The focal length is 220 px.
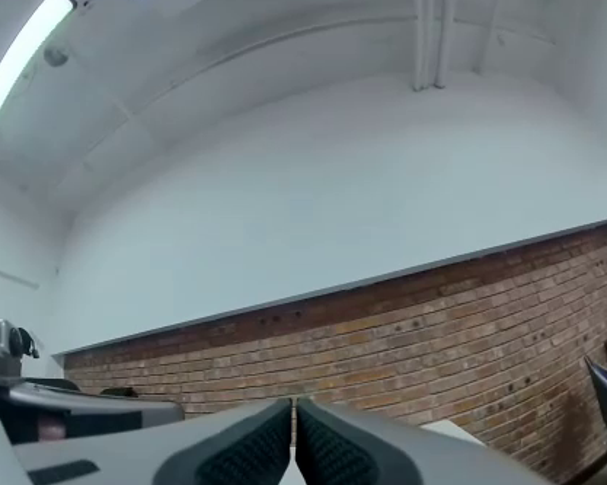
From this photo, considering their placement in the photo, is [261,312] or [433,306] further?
[261,312]

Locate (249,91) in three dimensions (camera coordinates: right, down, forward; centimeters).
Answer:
(-44.1, -132.3, 176.7)

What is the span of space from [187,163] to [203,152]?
0.528 ft

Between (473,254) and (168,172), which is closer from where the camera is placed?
(473,254)

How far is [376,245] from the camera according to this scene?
3.214ft

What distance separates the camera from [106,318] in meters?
1.17

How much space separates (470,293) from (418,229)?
0.41 meters

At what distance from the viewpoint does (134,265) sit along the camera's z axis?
51.44 inches

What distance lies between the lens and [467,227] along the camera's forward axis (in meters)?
0.93

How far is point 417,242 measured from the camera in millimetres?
946

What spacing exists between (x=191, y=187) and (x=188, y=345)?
110.0 cm

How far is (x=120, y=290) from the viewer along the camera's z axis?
1244 millimetres

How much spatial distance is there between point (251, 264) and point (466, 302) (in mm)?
1068

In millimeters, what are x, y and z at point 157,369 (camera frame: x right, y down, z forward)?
(-913, 746, 1050)

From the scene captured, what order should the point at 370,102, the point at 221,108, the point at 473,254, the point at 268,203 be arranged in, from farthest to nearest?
1. the point at 221,108
2. the point at 370,102
3. the point at 268,203
4. the point at 473,254

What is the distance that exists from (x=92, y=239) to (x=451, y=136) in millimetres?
3055

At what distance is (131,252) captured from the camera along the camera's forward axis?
4.523 feet

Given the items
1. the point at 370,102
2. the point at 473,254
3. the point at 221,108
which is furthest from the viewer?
the point at 221,108

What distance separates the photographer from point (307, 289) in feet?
3.11

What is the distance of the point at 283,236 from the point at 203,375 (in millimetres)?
870

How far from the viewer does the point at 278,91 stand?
1806 mm

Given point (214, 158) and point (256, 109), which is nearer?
point (214, 158)

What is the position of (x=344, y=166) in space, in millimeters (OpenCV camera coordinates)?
(229, -433, 1256)
